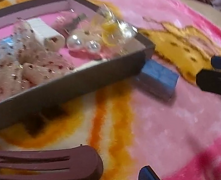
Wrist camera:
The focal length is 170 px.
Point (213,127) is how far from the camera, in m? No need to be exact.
0.18
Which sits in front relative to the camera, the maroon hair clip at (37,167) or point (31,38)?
maroon hair clip at (37,167)
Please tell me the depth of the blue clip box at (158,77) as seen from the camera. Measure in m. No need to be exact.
0.18
